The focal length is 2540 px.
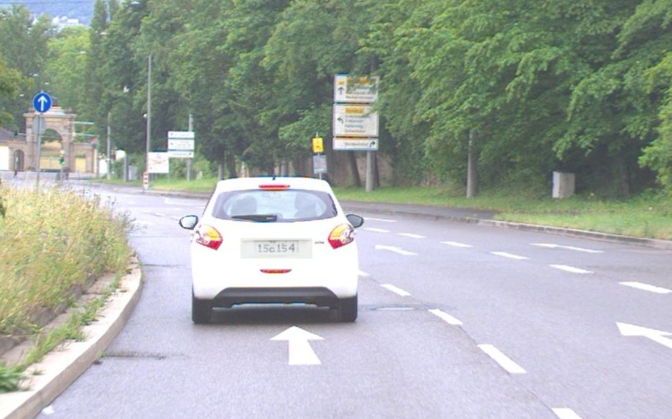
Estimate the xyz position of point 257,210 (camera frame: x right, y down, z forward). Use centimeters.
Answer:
(-76, 1, 2461)

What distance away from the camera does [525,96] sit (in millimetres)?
70008

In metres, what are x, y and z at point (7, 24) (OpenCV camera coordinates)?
(-3.07, -1.72, 23.86)

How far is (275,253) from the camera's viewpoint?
24469mm

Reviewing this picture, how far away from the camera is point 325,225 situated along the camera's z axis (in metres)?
24.5

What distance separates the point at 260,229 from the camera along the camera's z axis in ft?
80.3

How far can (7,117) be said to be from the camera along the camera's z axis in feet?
80.0

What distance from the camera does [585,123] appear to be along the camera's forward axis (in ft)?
230

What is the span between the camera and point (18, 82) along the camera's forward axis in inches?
931

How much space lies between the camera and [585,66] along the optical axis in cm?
6861

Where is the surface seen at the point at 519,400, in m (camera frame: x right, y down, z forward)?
(1.23, 1.27, 16.94)

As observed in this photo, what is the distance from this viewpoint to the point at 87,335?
20.9 m
